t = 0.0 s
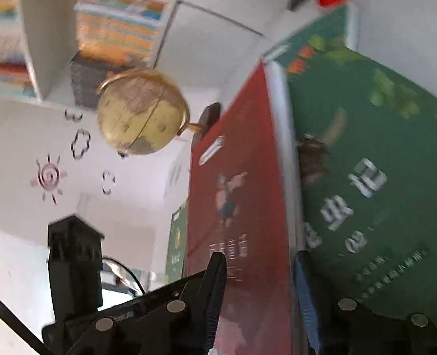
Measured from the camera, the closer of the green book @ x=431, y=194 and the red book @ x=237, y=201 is the green book.
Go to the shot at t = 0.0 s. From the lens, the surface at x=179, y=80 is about 22.2 inches away.
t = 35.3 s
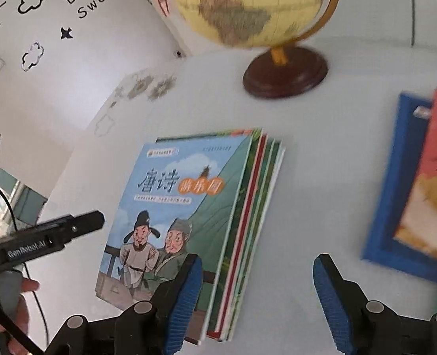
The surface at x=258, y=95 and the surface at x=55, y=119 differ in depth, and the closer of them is the surface at x=258, y=95.
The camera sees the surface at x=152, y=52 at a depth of 67.1 inches.
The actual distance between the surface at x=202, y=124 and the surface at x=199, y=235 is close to 7.9 inches.
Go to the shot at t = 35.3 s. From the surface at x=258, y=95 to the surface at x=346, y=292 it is 12.6 inches.
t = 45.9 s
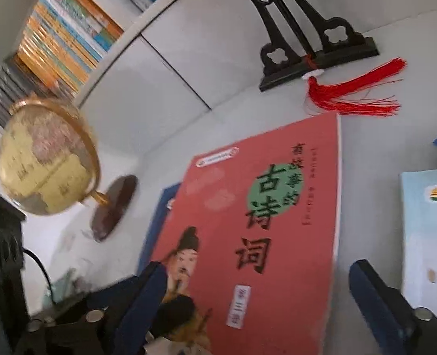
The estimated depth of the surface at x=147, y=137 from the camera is 17.5 inches.
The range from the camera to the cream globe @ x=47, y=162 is 10.8 inches.
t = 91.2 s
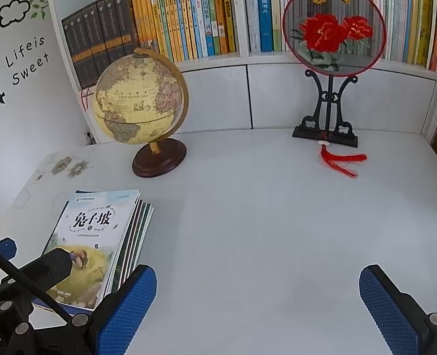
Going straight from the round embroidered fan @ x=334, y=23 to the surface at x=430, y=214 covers 16.1 inches.
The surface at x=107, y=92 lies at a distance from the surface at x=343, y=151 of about 19.6 inches.
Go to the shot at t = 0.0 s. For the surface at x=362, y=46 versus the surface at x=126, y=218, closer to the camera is the surface at x=362, y=46.
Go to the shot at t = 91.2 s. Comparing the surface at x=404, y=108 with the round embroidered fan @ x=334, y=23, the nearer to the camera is the round embroidered fan @ x=334, y=23.
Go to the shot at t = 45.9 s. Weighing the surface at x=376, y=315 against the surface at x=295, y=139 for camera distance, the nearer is the surface at x=376, y=315.
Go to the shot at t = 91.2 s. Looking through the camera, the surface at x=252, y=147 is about 21.8 inches away.
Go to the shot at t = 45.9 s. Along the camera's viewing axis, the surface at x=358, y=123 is 6.5 inches out.
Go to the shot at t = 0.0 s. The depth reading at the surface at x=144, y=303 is 6.0 inches.
